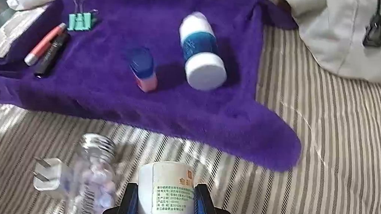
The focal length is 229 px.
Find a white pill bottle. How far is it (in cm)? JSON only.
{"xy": [166, 195], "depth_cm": 9.9}
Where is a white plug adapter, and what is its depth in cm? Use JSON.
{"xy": [47, 174], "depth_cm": 16.7}
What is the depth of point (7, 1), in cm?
39.2
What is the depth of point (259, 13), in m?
0.226
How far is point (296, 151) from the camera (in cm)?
16.3
